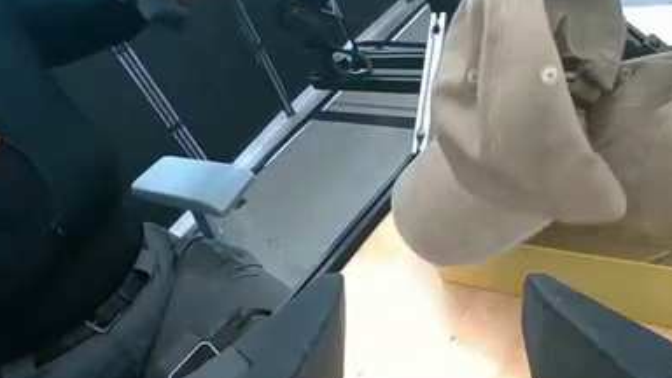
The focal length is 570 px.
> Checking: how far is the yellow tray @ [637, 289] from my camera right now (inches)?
Depth: 13.4 inches.
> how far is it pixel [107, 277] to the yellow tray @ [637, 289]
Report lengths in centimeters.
The distance is about 68.4 centimeters.
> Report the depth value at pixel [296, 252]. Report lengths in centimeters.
Around 202.3 centimeters.
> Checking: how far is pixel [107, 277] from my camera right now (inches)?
Approximately 31.5 inches.
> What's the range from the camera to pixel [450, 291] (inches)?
I'd say 17.8 inches.
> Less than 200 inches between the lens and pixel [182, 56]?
Yes
